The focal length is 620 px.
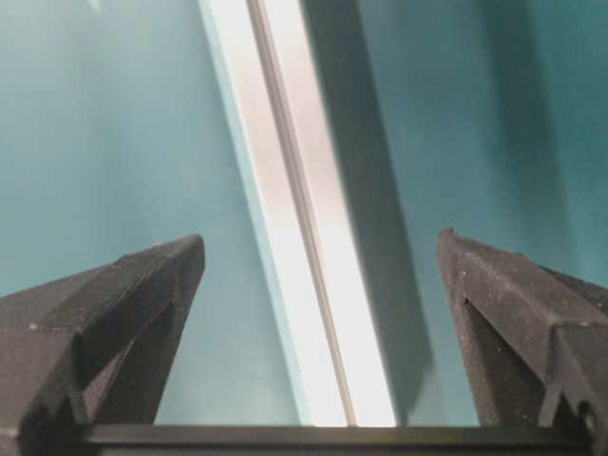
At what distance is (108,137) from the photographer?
29.1 cm

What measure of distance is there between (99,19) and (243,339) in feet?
0.534

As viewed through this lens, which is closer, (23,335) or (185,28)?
(23,335)

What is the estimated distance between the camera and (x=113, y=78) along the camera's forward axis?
28.6cm

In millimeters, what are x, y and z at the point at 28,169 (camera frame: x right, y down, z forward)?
(-131, -32, 298)

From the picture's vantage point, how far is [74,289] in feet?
0.352

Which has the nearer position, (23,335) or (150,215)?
(23,335)

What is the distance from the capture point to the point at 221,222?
0.292 m

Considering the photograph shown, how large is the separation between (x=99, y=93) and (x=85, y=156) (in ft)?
0.100

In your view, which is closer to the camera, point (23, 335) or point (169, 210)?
point (23, 335)

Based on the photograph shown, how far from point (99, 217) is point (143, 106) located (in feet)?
0.189

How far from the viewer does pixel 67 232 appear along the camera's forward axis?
30.1 cm

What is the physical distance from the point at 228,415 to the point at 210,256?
77 millimetres

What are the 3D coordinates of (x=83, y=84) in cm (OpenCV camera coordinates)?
(-10.2, -7.2, 28.9)

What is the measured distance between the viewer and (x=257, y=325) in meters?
0.295

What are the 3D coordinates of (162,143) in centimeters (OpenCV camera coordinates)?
(-6.4, -4.3, 28.9)

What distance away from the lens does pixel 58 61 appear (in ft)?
0.947

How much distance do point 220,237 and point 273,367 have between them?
0.067 meters

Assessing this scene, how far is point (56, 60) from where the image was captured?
28.9cm

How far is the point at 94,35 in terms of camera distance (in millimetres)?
284
